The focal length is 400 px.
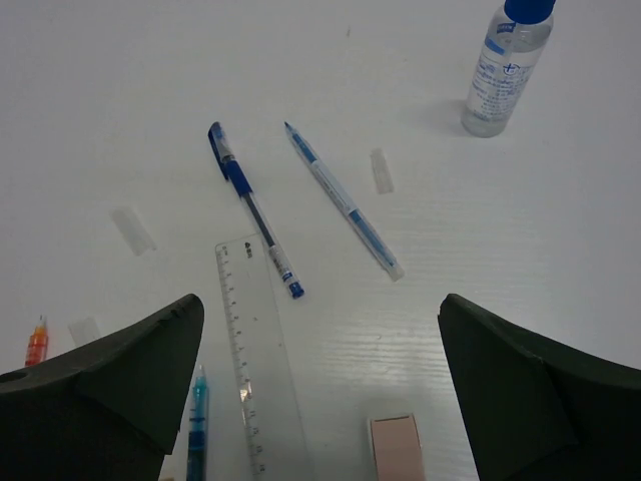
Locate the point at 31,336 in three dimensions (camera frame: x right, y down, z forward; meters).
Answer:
(-0.199, 0.063, 0.264)

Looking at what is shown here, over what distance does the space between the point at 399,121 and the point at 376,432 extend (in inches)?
8.25

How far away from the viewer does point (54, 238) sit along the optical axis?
290mm

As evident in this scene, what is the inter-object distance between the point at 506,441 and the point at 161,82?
354 mm

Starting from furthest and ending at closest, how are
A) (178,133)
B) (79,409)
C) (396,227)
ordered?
1. (178,133)
2. (396,227)
3. (79,409)

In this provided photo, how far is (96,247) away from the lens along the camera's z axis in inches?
11.15

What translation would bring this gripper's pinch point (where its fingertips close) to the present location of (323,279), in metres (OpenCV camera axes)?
(0.000, 0.000, 0.106)

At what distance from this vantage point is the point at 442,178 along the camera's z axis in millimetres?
270

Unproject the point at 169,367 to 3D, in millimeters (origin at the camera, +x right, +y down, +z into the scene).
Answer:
(-46, 37, 116)

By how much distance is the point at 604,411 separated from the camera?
6.2 centimetres

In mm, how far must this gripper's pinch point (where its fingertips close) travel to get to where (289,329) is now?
103

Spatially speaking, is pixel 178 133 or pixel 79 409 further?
pixel 178 133

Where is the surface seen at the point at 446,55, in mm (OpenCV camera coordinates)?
(95, -148, 309)

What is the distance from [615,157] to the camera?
0.856 feet

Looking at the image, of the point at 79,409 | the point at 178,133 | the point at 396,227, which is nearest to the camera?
the point at 79,409

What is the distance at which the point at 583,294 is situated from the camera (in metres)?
0.232

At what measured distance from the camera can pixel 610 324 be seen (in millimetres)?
225

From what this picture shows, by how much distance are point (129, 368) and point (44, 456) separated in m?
0.028

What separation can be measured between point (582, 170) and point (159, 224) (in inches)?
11.59

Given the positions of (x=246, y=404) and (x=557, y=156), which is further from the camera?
(x=557, y=156)

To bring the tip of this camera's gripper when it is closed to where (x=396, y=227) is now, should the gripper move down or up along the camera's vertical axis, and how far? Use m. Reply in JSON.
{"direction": "up", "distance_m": 0.033}

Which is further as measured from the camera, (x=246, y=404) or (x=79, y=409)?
(x=246, y=404)

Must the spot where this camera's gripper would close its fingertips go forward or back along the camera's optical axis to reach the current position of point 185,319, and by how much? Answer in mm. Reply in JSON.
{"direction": "back", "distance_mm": 18}

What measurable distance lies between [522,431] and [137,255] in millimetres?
261

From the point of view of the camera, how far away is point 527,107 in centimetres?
28.3

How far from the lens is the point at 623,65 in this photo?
11.26 inches

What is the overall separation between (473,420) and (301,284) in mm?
153
